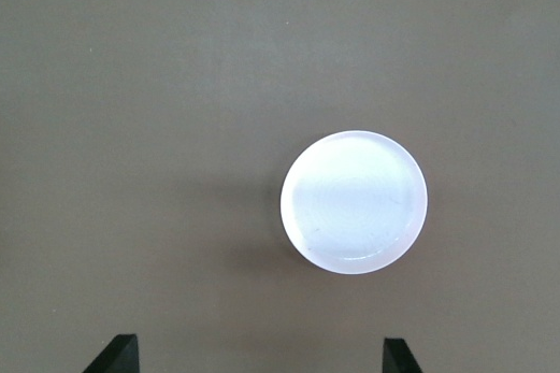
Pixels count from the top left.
**Question:** In the gripper's own frame, where vertically is the white round dish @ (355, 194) compared with the gripper's line of pointing? Measure in cm. Digits only. Count up as positive.
**Answer:** 2.0

**Question:** The white round dish, left or right of the fingertips, and how much? Measure in cm. Digits only. Count left as positive.
**Answer:** -9.5

**Question:** Tell me the along-axis distance from the gripper's tips to the white round dish. Measure in cm. Digits only.
**Answer:** 37.3

